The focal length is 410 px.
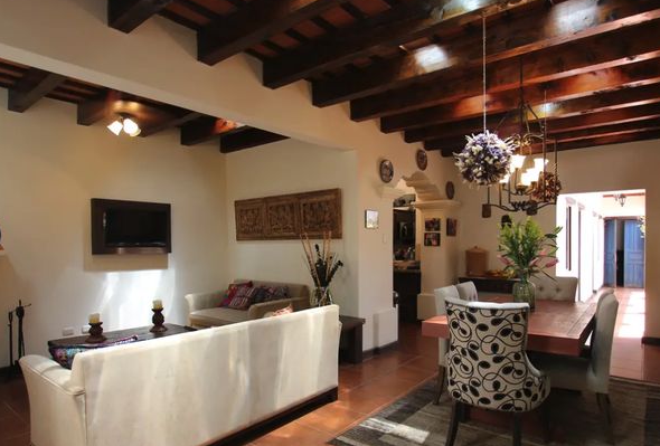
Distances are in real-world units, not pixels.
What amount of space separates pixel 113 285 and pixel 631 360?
241 inches

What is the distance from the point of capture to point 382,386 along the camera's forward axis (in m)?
3.80

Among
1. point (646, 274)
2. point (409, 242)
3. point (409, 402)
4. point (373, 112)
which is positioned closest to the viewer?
point (409, 402)

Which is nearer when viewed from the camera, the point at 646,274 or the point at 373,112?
the point at 373,112

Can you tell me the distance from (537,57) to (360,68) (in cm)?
147

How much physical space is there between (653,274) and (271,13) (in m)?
5.69

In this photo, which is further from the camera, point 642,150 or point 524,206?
point 642,150

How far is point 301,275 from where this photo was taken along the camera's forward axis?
17.7 feet

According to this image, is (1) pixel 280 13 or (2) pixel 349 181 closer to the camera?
(1) pixel 280 13

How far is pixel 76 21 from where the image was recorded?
2567 mm

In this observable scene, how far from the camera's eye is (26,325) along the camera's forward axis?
432cm

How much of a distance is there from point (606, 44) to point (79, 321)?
18.7ft

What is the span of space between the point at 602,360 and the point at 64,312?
5.12m

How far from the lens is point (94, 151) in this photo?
4942 millimetres

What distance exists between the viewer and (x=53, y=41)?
248 centimetres

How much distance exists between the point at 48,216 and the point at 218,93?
266 cm

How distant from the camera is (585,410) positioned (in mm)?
3191

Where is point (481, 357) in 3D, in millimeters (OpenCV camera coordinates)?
(890, 790, 2380)

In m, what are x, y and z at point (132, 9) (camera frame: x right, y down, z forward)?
(-1.16, -1.25, 2.51)

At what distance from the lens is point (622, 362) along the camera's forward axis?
14.8 ft

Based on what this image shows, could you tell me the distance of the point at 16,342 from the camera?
4246 millimetres

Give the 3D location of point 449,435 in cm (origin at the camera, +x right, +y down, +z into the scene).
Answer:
(77, 137, 259)

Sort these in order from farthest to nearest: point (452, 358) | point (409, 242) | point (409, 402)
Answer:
1. point (409, 242)
2. point (409, 402)
3. point (452, 358)
